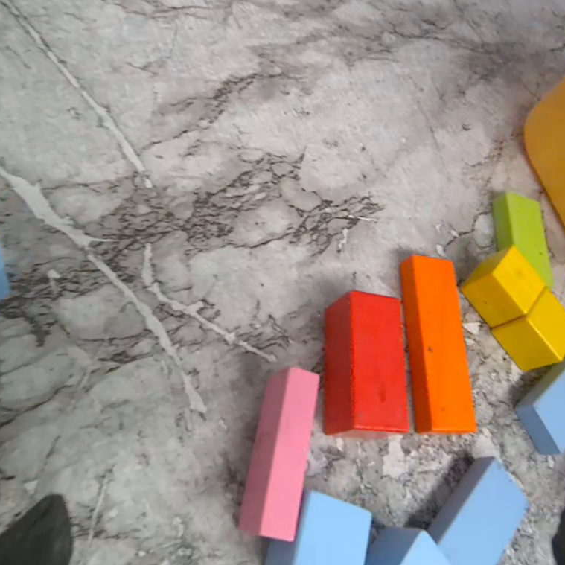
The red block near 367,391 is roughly 4 cm across.
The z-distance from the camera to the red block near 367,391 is 22 cm.
